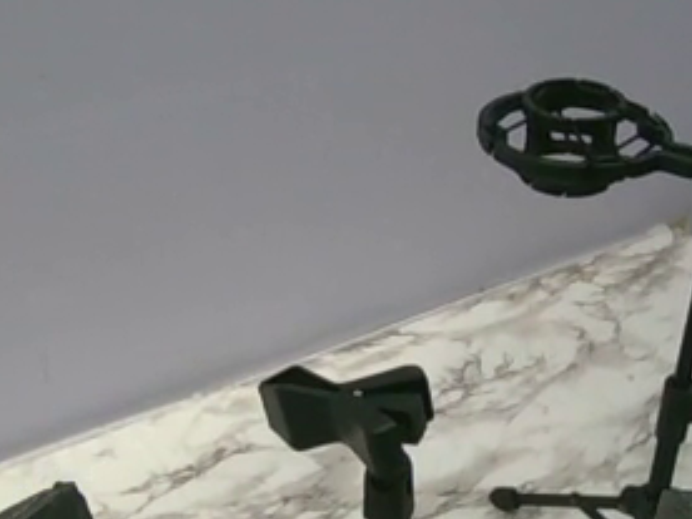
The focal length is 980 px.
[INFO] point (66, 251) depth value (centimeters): 70.0
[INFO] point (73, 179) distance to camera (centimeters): 68.2
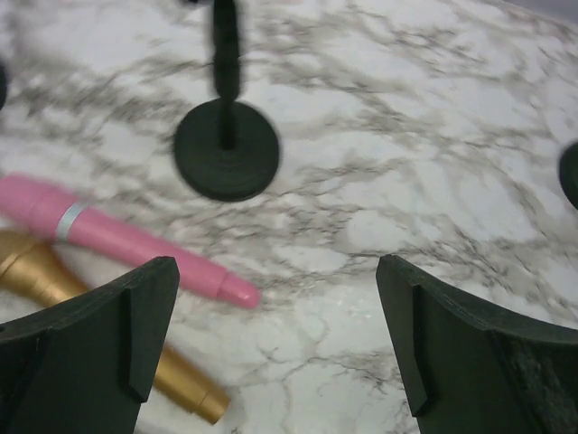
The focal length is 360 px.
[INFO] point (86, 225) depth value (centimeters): 29.0
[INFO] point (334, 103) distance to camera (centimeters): 40.4
